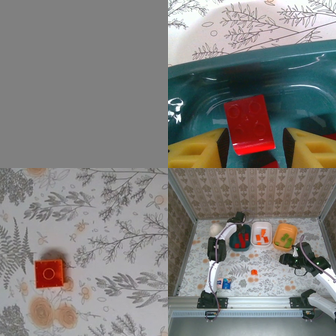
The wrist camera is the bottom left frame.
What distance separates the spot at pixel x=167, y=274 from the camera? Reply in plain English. The depth of the spot at pixel x=167, y=274 is 276 millimetres.
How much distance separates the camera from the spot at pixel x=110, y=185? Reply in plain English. The depth of the spot at pixel x=110, y=185 is 307 millimetres.
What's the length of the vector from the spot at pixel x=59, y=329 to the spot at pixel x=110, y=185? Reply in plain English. The segment joining the spot at pixel x=59, y=329 and the spot at pixel x=110, y=185 has a length of 182 millimetres.
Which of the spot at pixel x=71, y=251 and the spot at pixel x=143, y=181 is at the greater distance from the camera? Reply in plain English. Out of the spot at pixel x=71, y=251 and the spot at pixel x=143, y=181, the one further from the camera is the spot at pixel x=71, y=251.
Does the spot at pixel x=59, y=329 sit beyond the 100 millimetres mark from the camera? yes
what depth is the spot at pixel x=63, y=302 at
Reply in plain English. Seen from the camera, the spot at pixel x=63, y=302 lies at a depth of 351 millimetres.
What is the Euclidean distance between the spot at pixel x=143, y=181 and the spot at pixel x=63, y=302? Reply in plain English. Measured point to point, the spot at pixel x=143, y=181 and the spot at pixel x=63, y=302 are 170 millimetres apart.
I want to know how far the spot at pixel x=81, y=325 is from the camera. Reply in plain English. Judging by eye, the spot at pixel x=81, y=325 is 336 millimetres from the camera.
